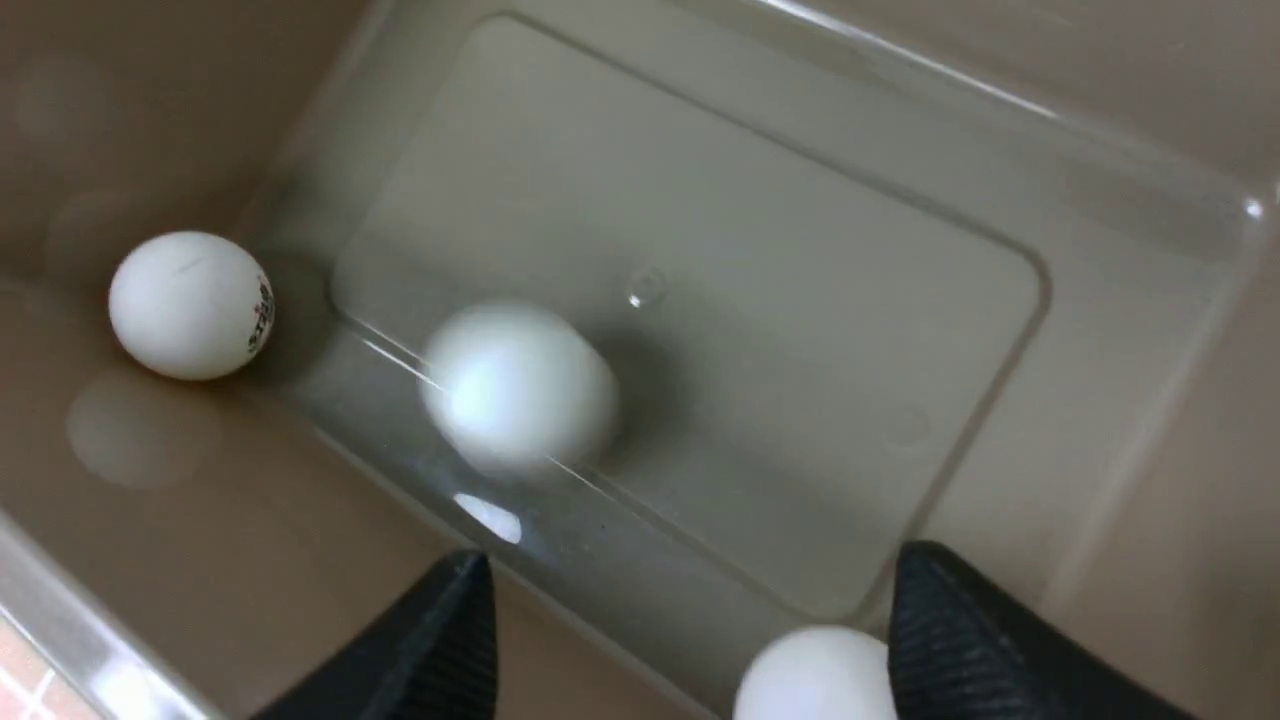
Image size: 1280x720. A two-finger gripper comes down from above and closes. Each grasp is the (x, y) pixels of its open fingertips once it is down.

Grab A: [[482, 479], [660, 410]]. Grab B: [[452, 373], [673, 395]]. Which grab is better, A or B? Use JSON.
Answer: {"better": "B", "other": "blocked"}

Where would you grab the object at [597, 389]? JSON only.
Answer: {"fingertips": [[440, 349], [692, 429]]}

